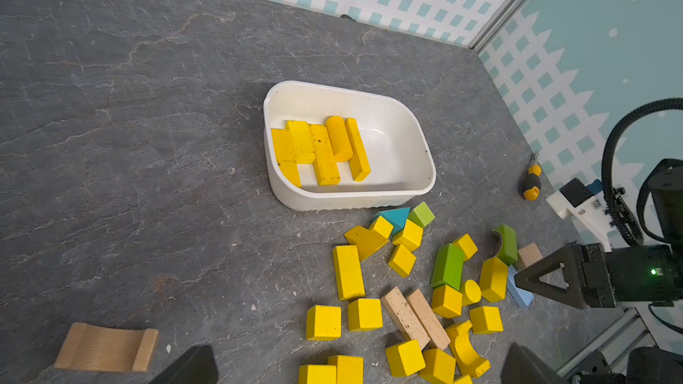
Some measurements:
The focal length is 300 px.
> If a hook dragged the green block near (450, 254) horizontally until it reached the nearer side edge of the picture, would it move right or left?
right
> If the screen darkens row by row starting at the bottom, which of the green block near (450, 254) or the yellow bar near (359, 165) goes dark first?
the green block
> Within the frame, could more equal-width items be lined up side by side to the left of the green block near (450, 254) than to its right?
yes
